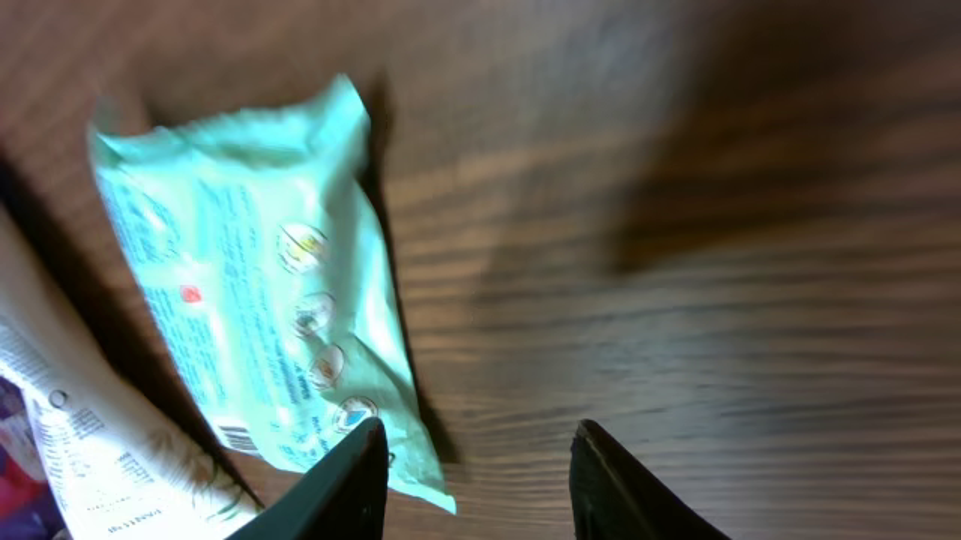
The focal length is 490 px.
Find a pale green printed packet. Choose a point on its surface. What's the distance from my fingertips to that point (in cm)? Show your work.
Where the fingertips would meet: at (475, 446), depth ≈ 9.5 cm
Pale green printed packet: at (242, 212), depth ≈ 10.8 cm
Forward = object depth − fingertip depth = 10.8 − 9.5 = 1.3 cm
Right of the fingertips ≈ -5.2 cm
Down from the fingertips ≈ -4.7 cm
Straight-line distance = √(forward² + right² + down²) = √(1.3² + (-5.2)² + (-4.7)²) = 7.1 cm
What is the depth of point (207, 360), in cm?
13.4
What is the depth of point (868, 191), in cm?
8.9
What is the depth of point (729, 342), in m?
0.11
